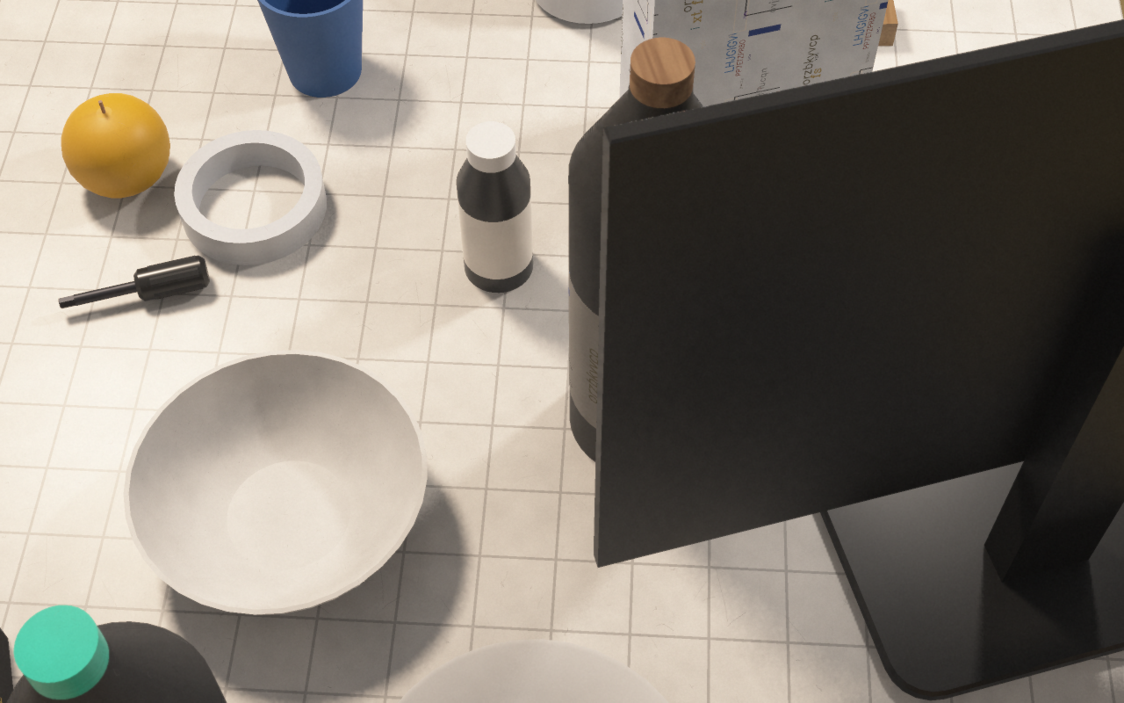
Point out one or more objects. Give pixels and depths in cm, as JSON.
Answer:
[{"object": "bottle", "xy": [494, 210], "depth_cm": 96.2}]

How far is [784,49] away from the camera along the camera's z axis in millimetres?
1018

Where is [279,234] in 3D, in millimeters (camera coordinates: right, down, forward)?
(-187, -77, 1031)

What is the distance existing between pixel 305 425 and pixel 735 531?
293mm

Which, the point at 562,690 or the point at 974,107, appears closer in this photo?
the point at 974,107

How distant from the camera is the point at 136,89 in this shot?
1.138 m

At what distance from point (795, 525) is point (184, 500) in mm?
364

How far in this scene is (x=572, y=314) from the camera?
0.864 metres

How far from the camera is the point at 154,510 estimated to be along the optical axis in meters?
0.907

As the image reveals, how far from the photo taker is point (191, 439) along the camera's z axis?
3.083 feet

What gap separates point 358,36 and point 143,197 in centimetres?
18.8

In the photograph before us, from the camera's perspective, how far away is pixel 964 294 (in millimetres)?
680

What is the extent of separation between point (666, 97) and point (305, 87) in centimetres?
47.4

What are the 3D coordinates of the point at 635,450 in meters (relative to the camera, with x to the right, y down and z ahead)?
(0.034, 0.045, 0.714)

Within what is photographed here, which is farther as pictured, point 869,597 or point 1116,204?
point 869,597

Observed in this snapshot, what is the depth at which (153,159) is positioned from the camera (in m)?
1.048

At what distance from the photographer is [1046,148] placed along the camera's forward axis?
607 mm

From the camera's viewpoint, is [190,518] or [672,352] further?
[190,518]
